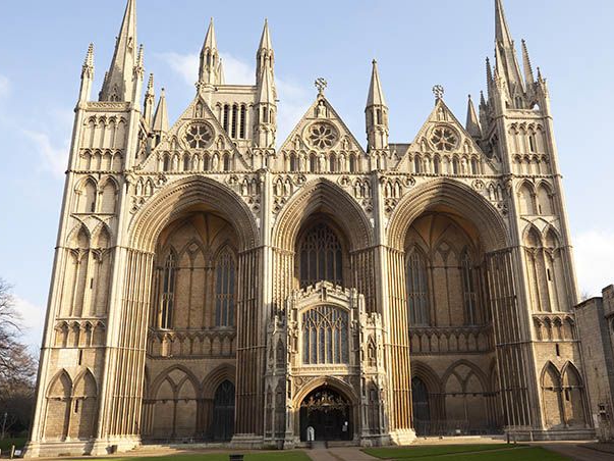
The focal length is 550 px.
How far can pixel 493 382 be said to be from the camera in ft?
108

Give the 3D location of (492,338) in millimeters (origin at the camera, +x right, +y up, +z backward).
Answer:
(11428, -6623, -33528)

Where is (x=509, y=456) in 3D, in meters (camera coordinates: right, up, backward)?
(6.56, -7.30, -17.58)

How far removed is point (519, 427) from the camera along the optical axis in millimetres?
29055

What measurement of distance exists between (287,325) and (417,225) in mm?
12712

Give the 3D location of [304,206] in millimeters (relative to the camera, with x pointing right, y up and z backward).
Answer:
(-111, 1453, -33543)

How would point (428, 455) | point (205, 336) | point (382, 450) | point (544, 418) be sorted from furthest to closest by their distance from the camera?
point (205, 336) > point (544, 418) > point (382, 450) > point (428, 455)

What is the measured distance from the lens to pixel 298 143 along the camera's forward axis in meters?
34.8

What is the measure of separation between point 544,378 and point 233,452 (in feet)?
55.5

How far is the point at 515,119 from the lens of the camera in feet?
116

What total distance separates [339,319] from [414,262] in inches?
372

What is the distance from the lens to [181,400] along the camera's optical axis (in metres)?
33.3

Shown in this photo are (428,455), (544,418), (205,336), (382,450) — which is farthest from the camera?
(205,336)

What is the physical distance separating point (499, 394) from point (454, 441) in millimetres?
4626

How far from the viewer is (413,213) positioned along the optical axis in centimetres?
3354

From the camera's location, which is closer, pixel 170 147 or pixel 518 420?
pixel 518 420

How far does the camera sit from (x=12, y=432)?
4972 centimetres

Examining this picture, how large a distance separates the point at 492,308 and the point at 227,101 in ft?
96.8

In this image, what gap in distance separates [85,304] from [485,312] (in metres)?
24.0

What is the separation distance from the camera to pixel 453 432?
32.2m

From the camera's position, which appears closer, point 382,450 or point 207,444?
point 382,450

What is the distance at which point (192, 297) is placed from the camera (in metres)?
35.8

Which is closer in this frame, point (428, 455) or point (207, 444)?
point (428, 455)
